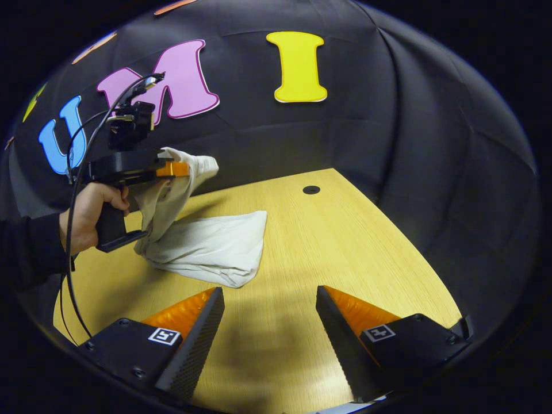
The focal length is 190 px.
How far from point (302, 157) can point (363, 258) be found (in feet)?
1.424

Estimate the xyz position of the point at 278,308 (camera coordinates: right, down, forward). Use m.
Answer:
(0.006, 0.187, 0.258)

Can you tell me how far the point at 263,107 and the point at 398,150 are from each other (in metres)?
0.460

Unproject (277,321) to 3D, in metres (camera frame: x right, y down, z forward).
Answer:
(0.005, 0.203, 0.236)

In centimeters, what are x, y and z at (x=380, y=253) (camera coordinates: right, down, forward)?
(20.6, 10.2, 30.8)

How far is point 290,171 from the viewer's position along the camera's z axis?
2.106 feet

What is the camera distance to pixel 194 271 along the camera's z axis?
339 mm

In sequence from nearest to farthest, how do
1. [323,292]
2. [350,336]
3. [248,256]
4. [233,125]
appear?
[350,336] < [323,292] < [248,256] < [233,125]

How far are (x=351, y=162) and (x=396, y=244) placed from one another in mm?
415

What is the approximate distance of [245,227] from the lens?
43.1cm

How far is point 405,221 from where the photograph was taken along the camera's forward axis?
0.543 m

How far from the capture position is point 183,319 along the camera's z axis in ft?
0.270

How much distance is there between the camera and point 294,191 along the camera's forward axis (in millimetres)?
564

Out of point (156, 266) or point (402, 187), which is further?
point (402, 187)

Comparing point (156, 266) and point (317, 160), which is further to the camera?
point (317, 160)

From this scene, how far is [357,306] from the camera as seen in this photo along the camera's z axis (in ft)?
0.329

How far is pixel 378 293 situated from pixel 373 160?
1.707ft

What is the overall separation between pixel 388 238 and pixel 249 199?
406 millimetres

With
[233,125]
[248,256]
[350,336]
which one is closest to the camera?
[350,336]

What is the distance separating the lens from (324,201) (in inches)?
19.40

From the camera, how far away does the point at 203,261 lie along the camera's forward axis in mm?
337

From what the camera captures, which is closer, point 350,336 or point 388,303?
point 350,336

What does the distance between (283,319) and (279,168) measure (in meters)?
0.526
